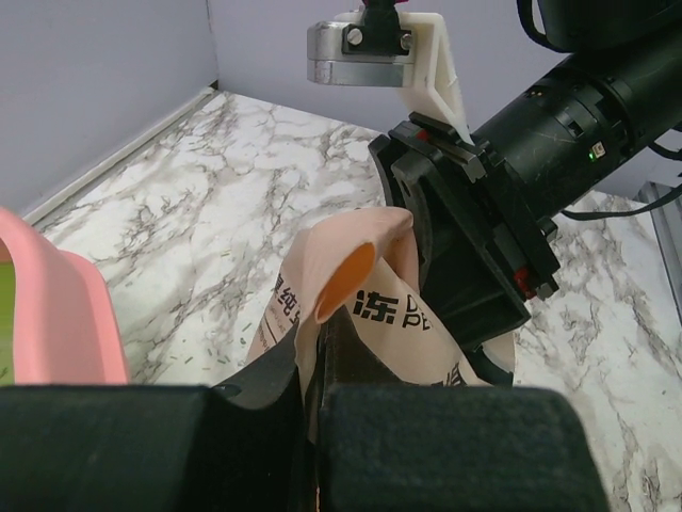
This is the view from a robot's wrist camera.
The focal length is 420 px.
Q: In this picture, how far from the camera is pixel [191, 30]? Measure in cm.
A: approx. 66.4 centimetres
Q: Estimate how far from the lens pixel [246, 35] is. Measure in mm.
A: approx. 699 millimetres
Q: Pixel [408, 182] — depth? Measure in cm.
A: approx. 16.8 centimetres
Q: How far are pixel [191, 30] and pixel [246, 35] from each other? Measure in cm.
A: approx. 8.9 centimetres
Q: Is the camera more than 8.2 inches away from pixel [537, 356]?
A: yes
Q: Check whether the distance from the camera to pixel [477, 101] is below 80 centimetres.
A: yes
